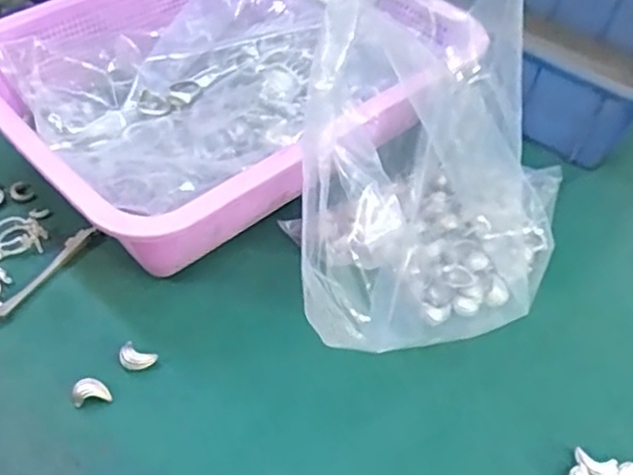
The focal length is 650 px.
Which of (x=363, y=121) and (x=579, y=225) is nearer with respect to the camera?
(x=363, y=121)

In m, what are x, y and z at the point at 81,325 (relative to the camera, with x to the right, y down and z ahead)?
(-0.134, 0.050, 0.359)

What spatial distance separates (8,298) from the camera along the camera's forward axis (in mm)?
362

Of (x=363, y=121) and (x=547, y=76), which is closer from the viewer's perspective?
(x=363, y=121)

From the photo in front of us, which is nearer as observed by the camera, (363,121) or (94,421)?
(94,421)

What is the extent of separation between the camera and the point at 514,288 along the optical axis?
40.3 centimetres

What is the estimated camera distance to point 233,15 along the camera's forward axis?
0.480 m

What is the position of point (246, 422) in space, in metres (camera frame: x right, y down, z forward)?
(-0.036, 0.096, 0.332)

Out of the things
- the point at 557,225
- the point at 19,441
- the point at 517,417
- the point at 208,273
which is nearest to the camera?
the point at 19,441

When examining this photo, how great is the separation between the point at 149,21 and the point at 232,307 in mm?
236

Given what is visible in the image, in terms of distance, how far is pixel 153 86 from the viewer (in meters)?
0.455

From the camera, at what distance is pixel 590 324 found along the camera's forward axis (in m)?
0.401

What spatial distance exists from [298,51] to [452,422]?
26.5 cm

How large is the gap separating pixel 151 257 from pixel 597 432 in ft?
0.830

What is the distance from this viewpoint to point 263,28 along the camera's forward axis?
0.468 meters

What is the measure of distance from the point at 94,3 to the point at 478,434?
1.218ft

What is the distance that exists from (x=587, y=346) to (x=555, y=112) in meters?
0.183

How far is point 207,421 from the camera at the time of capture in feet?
1.088

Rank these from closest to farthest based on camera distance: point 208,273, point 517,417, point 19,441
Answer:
point 19,441, point 517,417, point 208,273

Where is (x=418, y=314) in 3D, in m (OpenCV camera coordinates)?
(0.057, 0.044, 0.377)

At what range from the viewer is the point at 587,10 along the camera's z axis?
589mm

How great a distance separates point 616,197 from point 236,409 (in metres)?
0.311

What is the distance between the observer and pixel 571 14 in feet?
1.955
